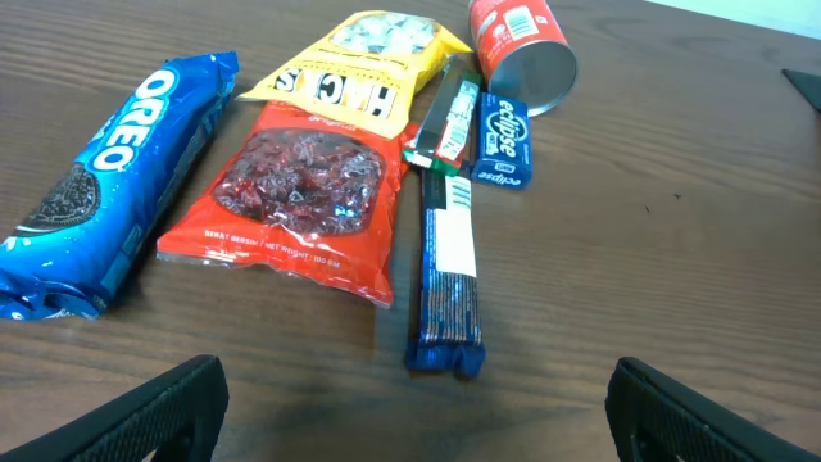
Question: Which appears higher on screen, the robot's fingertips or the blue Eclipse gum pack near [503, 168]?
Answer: the blue Eclipse gum pack near [503, 168]

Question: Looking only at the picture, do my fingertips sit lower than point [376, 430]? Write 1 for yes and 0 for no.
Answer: 0

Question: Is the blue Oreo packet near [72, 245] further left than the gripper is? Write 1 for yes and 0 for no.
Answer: 1

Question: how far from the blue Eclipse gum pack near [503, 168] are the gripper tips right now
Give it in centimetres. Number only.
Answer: 20.6

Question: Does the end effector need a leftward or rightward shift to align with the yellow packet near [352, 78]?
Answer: left

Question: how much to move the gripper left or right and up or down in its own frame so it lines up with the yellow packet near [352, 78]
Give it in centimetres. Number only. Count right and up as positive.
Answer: [-4.0, 4.2]

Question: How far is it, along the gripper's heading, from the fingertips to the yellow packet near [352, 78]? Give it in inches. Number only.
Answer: 8.8

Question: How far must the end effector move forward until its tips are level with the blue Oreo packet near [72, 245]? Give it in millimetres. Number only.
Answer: 79

